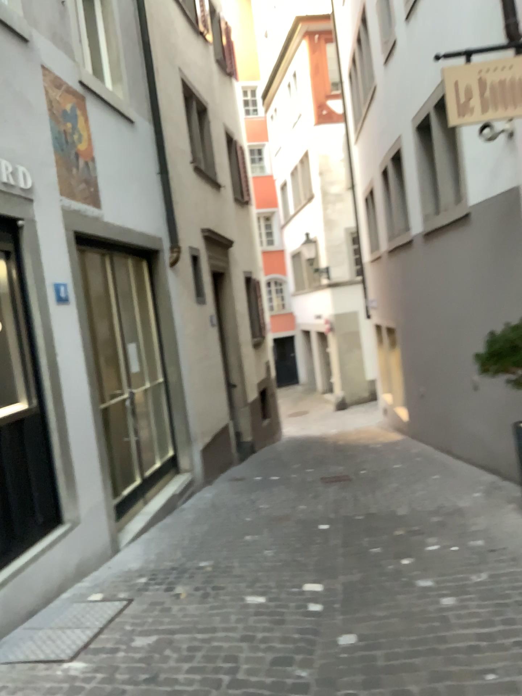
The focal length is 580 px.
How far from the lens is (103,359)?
15.6 feet

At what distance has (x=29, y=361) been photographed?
3.87 metres

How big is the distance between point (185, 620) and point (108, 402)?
2.04 meters

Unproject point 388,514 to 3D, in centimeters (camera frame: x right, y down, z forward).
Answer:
(105, 141, 473)

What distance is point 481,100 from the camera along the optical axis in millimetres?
3926

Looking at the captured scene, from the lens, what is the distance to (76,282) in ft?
14.4

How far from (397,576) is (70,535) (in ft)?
6.91

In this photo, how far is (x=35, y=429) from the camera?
3.74m

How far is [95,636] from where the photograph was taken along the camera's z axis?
3.01 metres

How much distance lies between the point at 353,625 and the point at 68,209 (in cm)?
341

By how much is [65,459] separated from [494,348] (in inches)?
123

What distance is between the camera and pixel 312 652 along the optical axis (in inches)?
104

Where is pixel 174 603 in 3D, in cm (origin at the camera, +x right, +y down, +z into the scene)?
(-49, 150, 333)

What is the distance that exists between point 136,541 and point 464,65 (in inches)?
169

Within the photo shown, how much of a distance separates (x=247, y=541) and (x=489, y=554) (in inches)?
68.2

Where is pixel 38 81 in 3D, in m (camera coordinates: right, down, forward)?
(-1.53, -1.78, 4.02)

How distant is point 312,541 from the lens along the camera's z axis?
4262 mm

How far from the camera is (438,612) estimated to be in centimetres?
287
